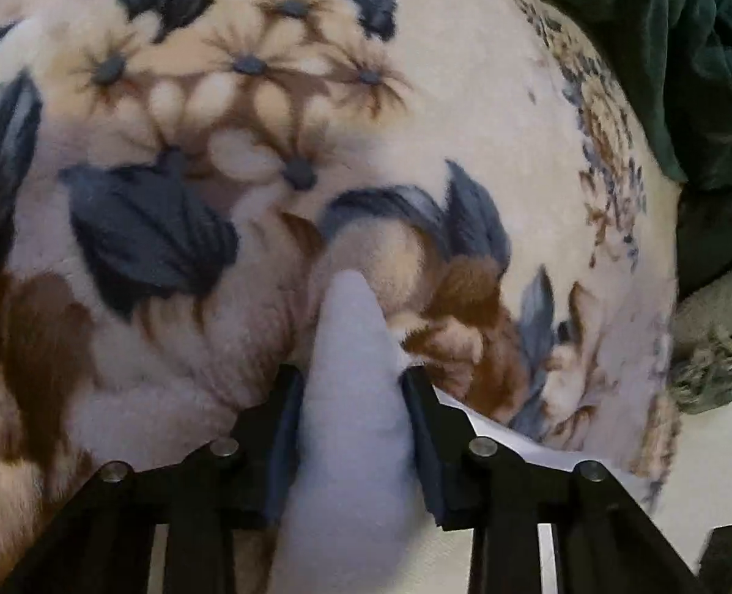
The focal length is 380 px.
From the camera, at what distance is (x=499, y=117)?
0.520ft

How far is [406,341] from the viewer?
0.13 m

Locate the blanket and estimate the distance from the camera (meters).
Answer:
[164,168], 0.085 meters

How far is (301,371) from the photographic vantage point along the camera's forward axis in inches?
4.17

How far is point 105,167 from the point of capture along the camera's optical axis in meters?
0.07

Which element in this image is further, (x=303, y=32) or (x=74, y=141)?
(x=303, y=32)

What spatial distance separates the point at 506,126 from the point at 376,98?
0.08m

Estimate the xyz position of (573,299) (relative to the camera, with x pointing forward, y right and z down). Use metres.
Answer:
(0.192, 0.119, 0.003)

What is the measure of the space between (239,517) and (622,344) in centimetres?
29.6

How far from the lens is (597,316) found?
21.3 centimetres

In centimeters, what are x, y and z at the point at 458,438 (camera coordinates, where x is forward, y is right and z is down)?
(8.4, 2.2, 3.4)

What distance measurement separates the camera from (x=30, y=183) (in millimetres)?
62

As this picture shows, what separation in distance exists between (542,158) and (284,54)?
14.4 centimetres

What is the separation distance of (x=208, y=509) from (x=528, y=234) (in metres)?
0.17

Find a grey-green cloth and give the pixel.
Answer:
(726, 327)

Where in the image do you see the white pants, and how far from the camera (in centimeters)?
[350, 450], 9.0 centimeters

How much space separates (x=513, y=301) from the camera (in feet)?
0.52

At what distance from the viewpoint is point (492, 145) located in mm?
154

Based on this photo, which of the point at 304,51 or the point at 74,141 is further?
the point at 304,51

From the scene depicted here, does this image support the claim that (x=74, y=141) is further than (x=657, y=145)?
No
